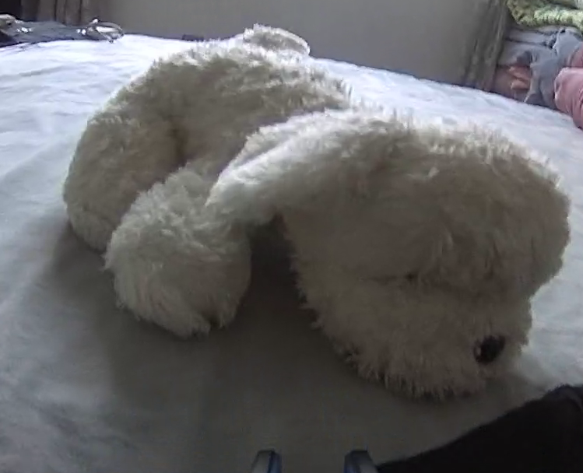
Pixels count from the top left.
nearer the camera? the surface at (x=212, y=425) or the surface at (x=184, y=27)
The surface at (x=212, y=425).
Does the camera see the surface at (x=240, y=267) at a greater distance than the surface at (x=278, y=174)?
Yes
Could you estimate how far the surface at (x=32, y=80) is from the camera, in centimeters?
Looks like 68.6 centimeters.
